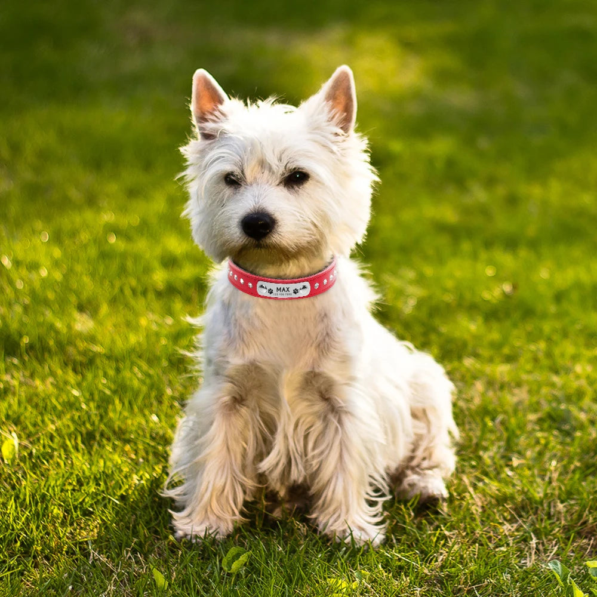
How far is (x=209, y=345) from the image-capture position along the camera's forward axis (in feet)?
10.9

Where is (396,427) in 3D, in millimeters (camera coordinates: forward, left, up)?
(3680, -445, -589)

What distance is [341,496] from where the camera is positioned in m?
3.34

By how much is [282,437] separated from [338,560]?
0.53 meters

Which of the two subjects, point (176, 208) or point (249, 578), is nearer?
point (249, 578)

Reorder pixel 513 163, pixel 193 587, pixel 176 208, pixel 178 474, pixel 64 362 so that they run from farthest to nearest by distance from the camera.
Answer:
pixel 513 163, pixel 176 208, pixel 64 362, pixel 178 474, pixel 193 587

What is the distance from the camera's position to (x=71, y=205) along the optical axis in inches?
262

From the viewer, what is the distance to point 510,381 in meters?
4.64

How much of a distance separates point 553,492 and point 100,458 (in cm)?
205

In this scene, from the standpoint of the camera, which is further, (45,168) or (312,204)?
(45,168)

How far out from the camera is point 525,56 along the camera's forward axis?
10.9 meters

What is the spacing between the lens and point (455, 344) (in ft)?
16.6

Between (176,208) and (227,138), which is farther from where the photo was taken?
(176,208)

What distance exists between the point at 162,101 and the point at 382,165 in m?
2.40

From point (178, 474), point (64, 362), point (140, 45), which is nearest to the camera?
point (178, 474)

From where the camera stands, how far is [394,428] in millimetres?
3676

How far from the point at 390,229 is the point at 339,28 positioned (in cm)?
545

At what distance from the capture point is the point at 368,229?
22.4 ft

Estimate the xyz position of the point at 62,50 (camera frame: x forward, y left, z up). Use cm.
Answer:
(920, 268, 283)

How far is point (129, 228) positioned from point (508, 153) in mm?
4228

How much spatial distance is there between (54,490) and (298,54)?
7592mm

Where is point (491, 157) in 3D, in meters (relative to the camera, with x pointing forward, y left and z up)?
(8.23, -1.96, 1.43)

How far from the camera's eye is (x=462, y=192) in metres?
7.64
